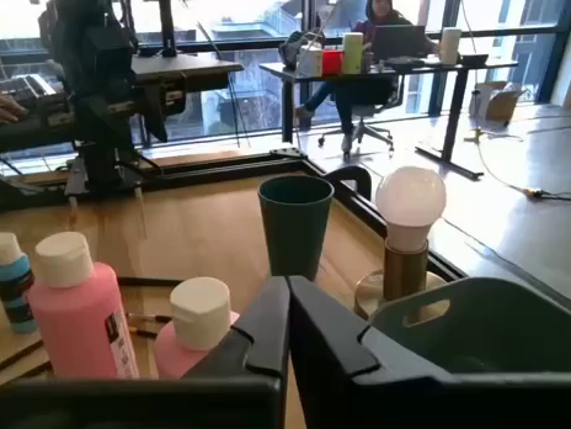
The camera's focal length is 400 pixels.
### Dragging the small blue bottle located at column 10, row 273 to the left in the image: toward the centre or away from the centre?
(A) toward the centre
(B) away from the centre
B

### Splitting the photo into two halves along a vertical line through the gripper, is the small blue bottle located at column 10, row 273 found in the right or left part?
(A) left
(B) right
A

### Swinging the camera left or right would put the white cap located at column 65, row 263 farther from the centre of view. Which is it?
(A) left
(B) right
B

### Should someone who says the white cap located at column 65, row 263 appears right of the gripper in the wrist camera view be corrected?
(A) yes
(B) no
A

### Would a camera move just long enough to touch the white cap located at column 65, row 263 be too short to touch the small blue bottle located at column 10, row 273?
(A) yes
(B) no
A

